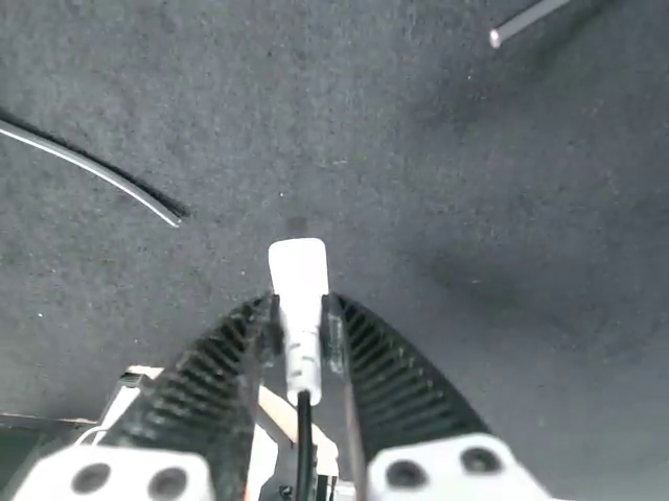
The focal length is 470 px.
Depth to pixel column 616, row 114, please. Its depth is about 161mm.
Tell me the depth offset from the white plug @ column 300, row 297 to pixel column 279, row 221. It's 67mm farther away.
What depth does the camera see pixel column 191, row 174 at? Depth: 191mm.
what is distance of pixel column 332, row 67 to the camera Close to 163mm.
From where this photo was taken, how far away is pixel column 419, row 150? Roughly 175mm from the viewpoint.
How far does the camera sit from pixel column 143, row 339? It's roughly 247mm from the lens.
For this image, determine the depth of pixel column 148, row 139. That's 184mm.
